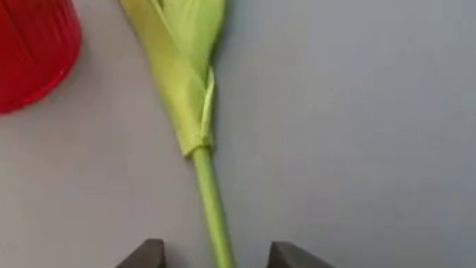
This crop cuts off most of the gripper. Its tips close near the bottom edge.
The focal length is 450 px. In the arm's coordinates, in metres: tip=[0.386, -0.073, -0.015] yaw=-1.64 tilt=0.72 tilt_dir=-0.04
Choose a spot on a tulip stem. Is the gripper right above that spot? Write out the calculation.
Tulip stem: at (218, 258)
Where the gripper would land: (219, 264)
Offset right in the image ≈ -0.002 m
Offset up in the image ≈ -0.001 m
Image right, in the arm's axes = (cos(yaw), sin(yaw)) = (cos(-1.64), sin(-1.64)) = (-0.069, -0.998)
Image up, in the arm's axes = (-sin(yaw), cos(yaw)) = (0.998, -0.069)
Move = offset right · image right + offset up · image up = -0.002 · (-0.069, -0.998) + (-0.001) · (0.998, -0.069) = (-0.001, 0.002) m
Goal = tip + move = (0.386, -0.073) + (-0.001, 0.002) = (0.385, -0.071) m
Distance to move = √((-0.001)² + 0.002²) = 0.002 m
Lined up (within 0.02 m)? 0.002 < 0.02, so yes
